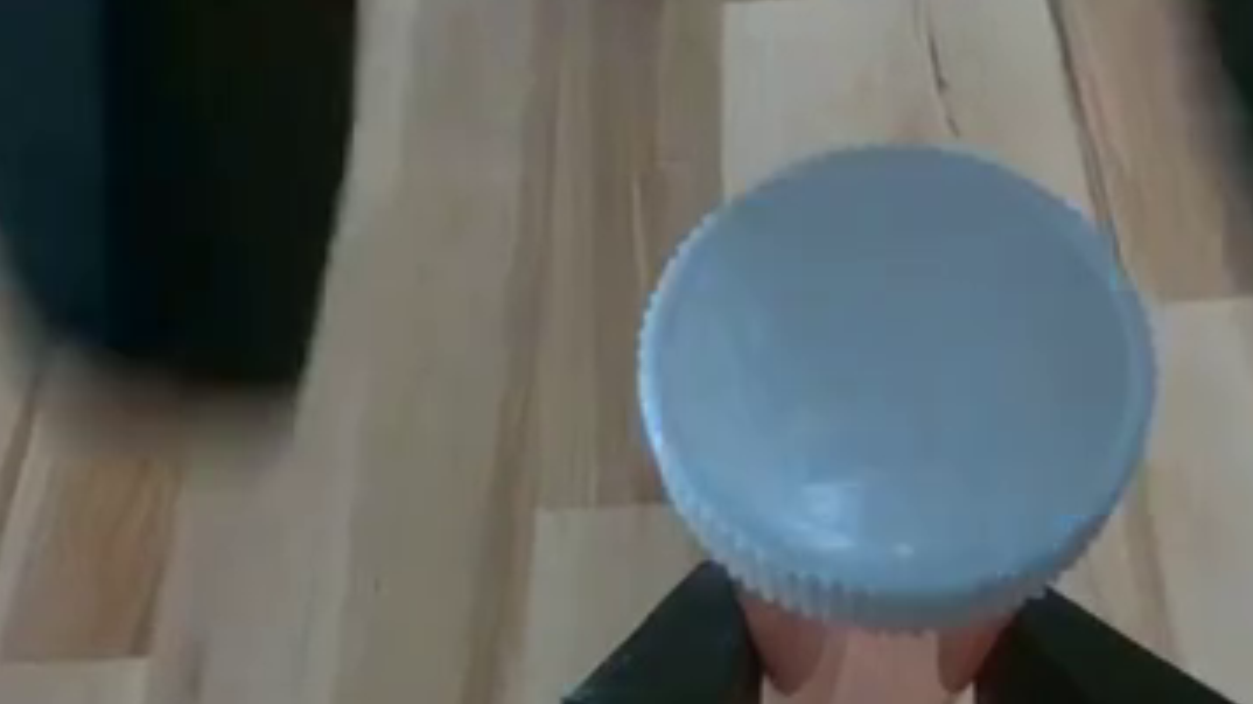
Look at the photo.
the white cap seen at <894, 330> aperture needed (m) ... 0.027
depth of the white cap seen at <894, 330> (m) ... 0.062
